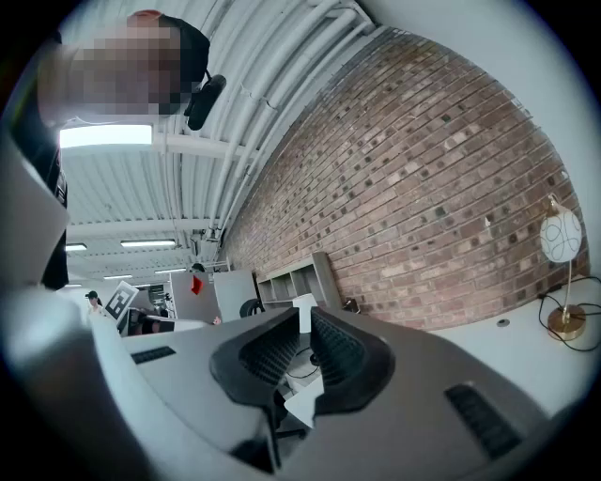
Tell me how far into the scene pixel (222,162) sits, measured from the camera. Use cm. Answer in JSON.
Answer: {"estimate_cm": 167.4}
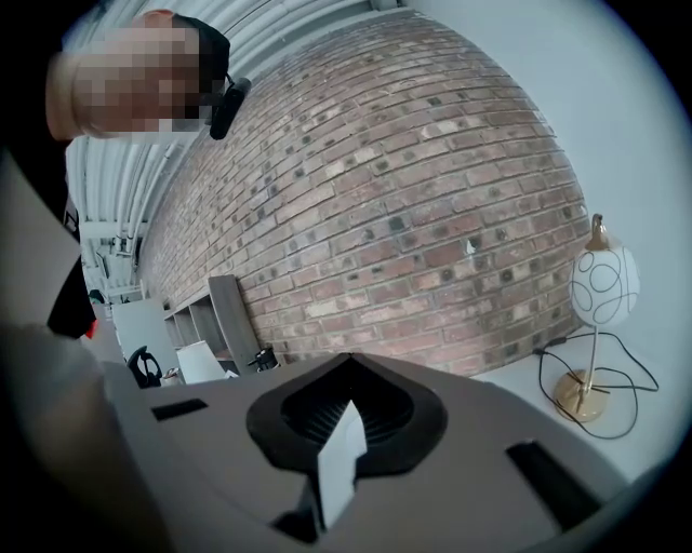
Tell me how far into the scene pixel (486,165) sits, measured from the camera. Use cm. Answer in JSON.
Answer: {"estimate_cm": 33.3}
